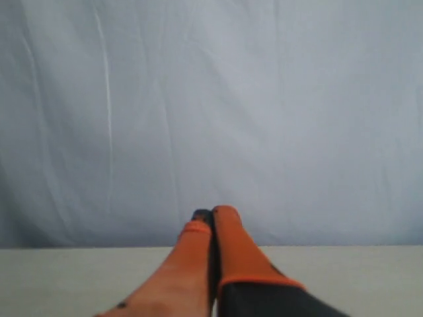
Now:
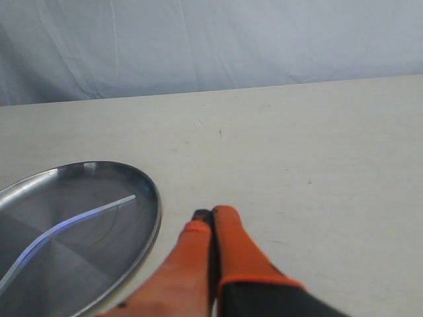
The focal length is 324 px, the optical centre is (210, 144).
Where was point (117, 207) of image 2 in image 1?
out of view
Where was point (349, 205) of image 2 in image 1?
out of view
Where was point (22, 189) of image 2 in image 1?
out of view
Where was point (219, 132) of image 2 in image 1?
hidden
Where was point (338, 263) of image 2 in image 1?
out of view
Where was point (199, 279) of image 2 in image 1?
on the gripper
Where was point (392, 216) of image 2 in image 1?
out of view
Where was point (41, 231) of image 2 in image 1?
out of view
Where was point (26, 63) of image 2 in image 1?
[19, 209]
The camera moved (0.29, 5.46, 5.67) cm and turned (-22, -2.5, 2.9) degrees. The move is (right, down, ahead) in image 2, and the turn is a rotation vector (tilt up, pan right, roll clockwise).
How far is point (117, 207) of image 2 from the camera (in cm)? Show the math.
Same point in image 1: out of view, so can't triangulate
Depth by eye ≈ 41.1 cm
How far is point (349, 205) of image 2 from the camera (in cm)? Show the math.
Same point in image 1: out of view, so can't triangulate
Depth by eye ≈ 36.7 cm
